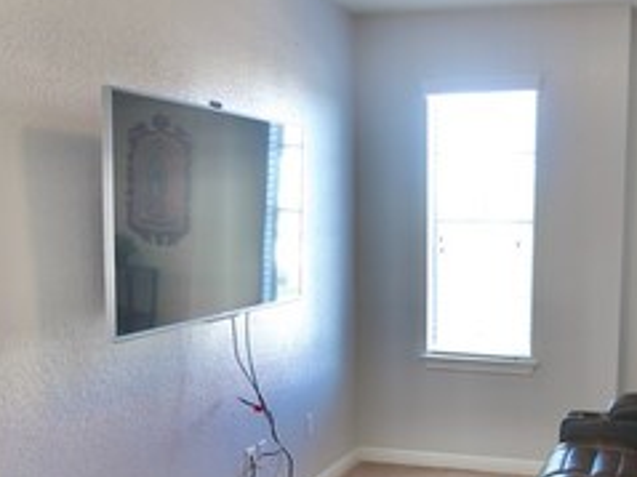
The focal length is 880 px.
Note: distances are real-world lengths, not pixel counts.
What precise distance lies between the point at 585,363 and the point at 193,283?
228 cm

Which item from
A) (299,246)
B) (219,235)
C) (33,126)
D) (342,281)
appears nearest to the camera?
(33,126)

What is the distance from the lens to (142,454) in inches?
114

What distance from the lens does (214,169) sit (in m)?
2.95

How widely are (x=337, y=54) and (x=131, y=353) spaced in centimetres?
209

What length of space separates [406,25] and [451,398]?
1895mm

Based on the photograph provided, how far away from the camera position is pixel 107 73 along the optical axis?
2791 millimetres

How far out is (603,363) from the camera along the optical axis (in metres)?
4.23

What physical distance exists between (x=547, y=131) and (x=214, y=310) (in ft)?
6.89

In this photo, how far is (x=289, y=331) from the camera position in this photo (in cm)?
388

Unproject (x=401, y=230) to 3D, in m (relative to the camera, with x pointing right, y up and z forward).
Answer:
(0.44, 0.03, 4.59)

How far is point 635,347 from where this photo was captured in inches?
170

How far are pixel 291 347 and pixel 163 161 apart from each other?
1440 millimetres

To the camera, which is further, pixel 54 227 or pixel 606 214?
pixel 606 214

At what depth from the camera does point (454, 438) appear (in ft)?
14.9

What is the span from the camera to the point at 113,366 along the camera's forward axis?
9.09 ft

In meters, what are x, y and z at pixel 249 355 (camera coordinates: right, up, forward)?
(-0.27, -0.47, 3.54)

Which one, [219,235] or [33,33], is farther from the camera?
[219,235]

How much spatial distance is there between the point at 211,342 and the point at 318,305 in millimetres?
1009

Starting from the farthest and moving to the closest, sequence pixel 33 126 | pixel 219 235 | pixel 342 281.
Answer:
pixel 342 281
pixel 219 235
pixel 33 126

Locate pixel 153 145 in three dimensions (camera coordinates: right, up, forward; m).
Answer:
(-0.45, 0.25, 2.64)

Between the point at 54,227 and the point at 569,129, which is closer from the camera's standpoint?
the point at 54,227

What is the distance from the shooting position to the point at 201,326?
322cm
